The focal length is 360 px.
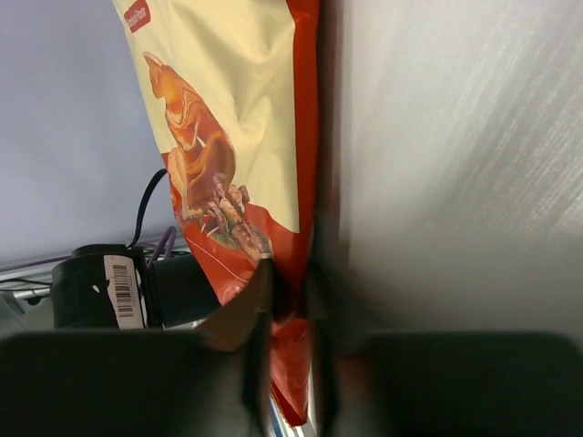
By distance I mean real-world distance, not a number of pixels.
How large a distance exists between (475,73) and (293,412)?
139 mm

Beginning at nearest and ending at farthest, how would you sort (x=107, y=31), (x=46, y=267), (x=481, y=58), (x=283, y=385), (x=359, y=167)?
(x=481, y=58) → (x=359, y=167) → (x=283, y=385) → (x=107, y=31) → (x=46, y=267)

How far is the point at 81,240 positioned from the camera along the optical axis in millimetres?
621

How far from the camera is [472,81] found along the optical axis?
0.067m

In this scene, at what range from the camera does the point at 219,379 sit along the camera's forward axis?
48 millimetres

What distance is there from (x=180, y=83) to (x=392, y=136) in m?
0.109

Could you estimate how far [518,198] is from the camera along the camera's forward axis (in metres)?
0.063

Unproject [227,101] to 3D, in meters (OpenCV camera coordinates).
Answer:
(-0.024, -0.043, 0.126)

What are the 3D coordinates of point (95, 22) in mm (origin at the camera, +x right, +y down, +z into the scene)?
(-238, -238, 419)

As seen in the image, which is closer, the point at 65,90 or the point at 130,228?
the point at 65,90

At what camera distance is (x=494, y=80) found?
0.063 m

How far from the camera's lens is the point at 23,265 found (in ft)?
1.991

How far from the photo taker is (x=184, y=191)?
7.98 inches

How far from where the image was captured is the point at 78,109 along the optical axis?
47.5cm

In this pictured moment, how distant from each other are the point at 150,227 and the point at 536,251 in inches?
26.37

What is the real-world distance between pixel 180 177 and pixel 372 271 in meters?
0.135

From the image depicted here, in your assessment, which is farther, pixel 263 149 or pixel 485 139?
pixel 263 149

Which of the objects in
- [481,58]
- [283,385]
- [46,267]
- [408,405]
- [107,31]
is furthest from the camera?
[46,267]

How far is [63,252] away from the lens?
625mm

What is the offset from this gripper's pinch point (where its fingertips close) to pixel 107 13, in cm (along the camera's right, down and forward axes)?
(-22.1, -26.8, 26.9)

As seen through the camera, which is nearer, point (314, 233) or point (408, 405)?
point (408, 405)

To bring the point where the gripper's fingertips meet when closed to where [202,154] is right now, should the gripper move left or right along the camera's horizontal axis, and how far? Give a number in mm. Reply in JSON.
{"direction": "left", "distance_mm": 41}

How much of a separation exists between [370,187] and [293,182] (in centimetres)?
2.4

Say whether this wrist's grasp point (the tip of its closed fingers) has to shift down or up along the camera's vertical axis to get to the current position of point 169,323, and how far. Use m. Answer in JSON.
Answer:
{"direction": "down", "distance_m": 0.067}

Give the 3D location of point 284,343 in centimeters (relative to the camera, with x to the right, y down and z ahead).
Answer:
(-0.4, 4.6, 13.5)

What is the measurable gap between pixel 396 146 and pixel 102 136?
1.747ft

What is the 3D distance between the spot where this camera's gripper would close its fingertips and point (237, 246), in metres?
0.027
